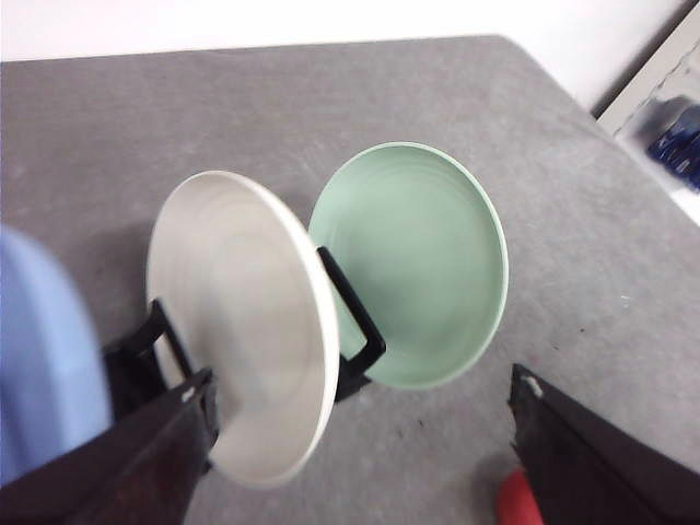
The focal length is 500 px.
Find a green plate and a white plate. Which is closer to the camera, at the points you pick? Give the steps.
Green plate: at (409, 224), depth: about 42.7 cm
White plate: at (236, 276), depth: about 36.0 cm
Depths: 36.0 < 42.7
Closer: white plate
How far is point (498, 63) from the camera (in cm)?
89.6
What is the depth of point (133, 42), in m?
0.594
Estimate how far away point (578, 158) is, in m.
0.801
